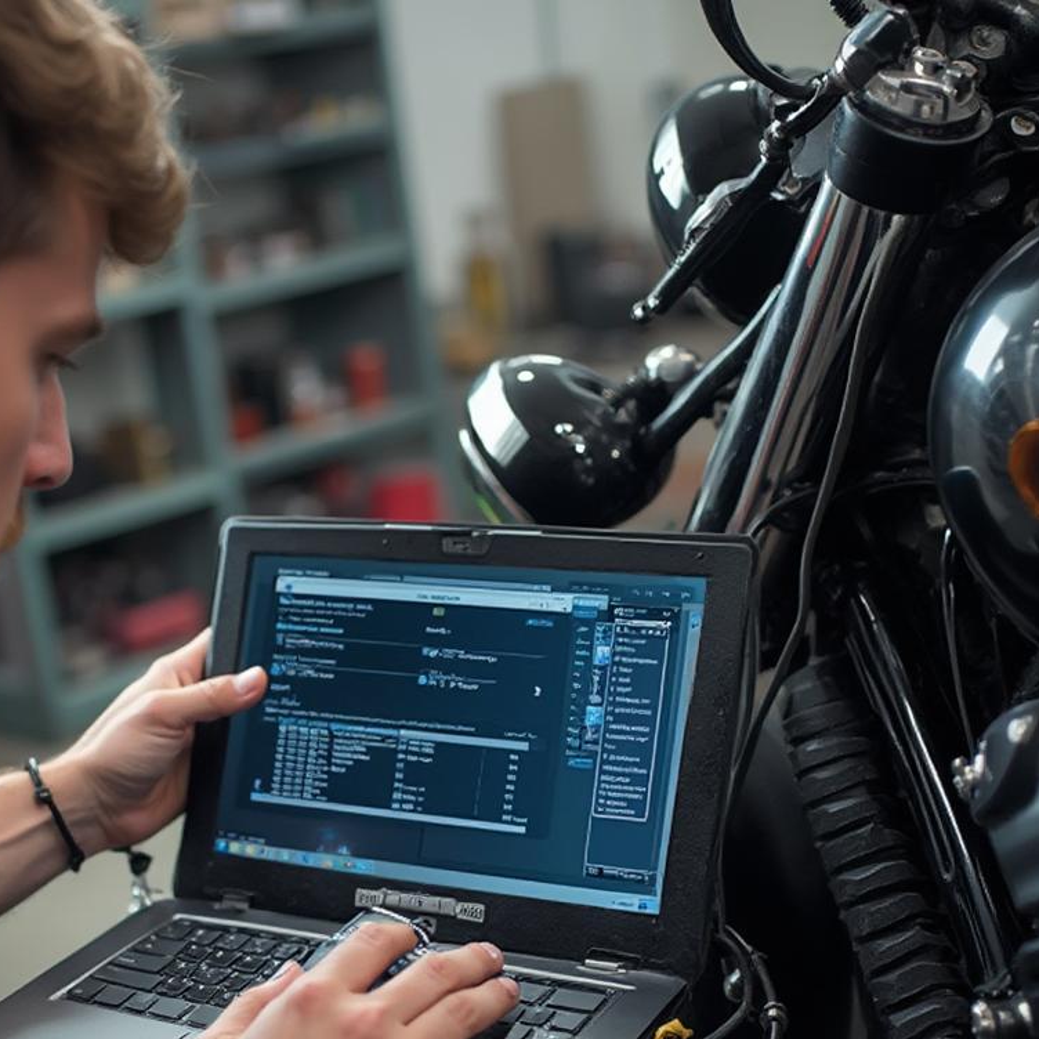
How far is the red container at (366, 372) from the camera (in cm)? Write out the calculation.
Opposite edges: (364, 343), (366, 408)
Physical span ≈ 17.2 cm
Span in the image = √((366 - 364)² + (408 - 343)²) = 65 px
Focal length ≈ 1690 px
Distance = focal length · physical span / span in the image = 1690 · 17.2 / 65 = 447.2 cm
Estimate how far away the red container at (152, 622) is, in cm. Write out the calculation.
Opposite edges: (112, 641), (205, 608)
Physical span ≈ 22.3 cm
Span in the image = √((205 - 112)² + (641 - 608)²) = 99 px
Distance = focal length · physical span / span in the image = 1690 · 22.3 / 99 = 380.7 cm
